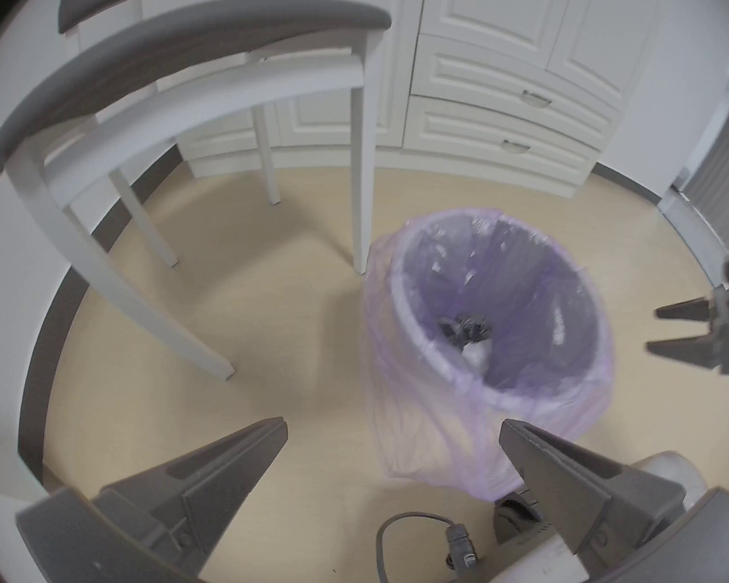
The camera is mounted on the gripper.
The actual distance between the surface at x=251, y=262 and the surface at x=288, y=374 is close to 28.6 cm.
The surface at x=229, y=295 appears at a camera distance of 47.5 cm.
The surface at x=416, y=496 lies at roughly 26.6 cm from the camera.
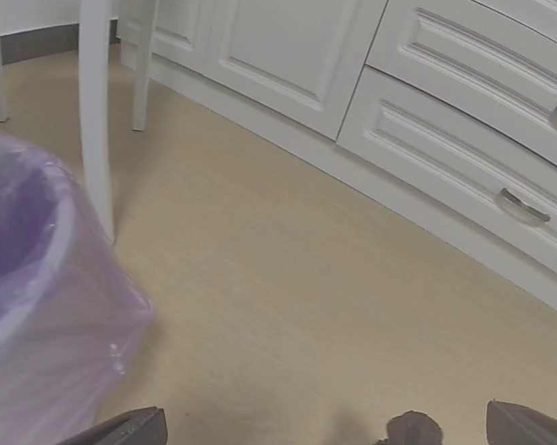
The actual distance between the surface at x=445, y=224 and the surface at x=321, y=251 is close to 30.0 cm.
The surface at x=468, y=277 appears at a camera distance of 62.9 cm.
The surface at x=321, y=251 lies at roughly 59.1 cm from the camera.
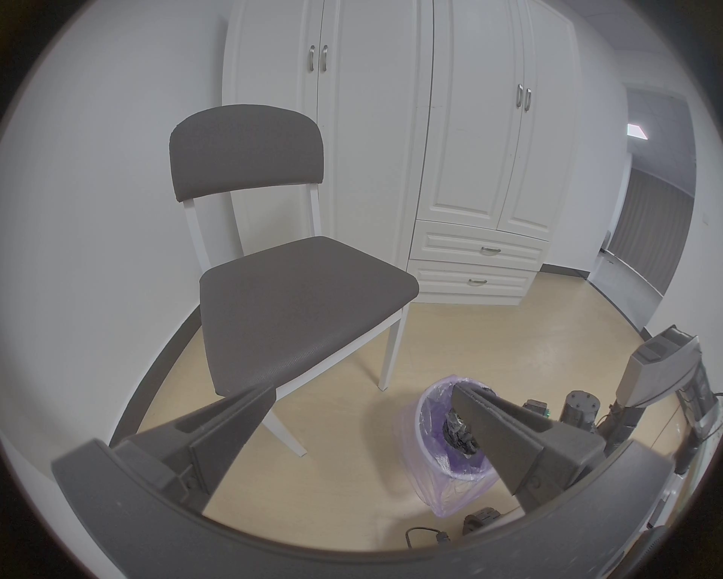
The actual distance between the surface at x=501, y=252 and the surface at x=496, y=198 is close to 27.1 cm.
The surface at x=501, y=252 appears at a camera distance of 82.5 cm.
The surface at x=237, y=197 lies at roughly 70.2 cm from the camera.
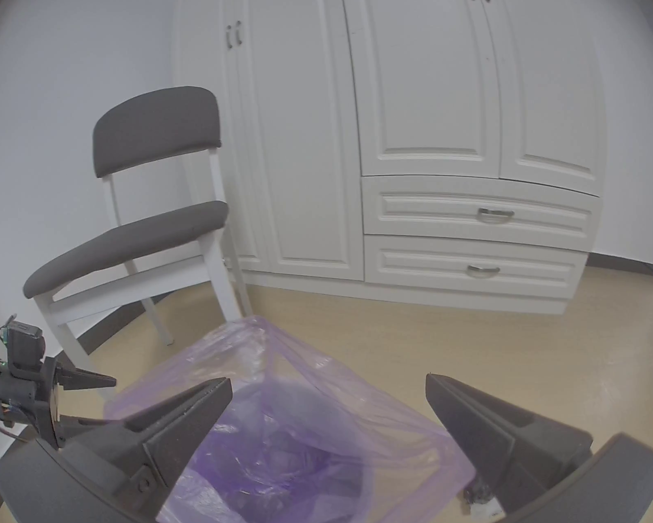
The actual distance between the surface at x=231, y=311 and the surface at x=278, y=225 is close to 52.2 cm.
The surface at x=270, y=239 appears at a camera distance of 83.1 cm.
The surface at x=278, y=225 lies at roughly 78.9 cm from the camera.
